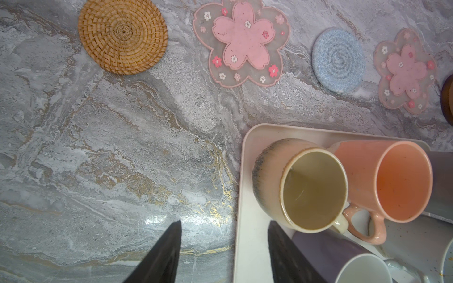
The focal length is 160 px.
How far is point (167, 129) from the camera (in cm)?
22.8
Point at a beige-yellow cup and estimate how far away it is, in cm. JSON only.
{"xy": [299, 178], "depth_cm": 23.2}
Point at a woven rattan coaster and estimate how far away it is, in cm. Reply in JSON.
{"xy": [121, 27], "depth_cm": 21.2}
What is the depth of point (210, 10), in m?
0.239
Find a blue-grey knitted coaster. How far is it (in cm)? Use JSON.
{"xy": [337, 54], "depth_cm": 27.5}
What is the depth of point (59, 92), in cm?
20.3
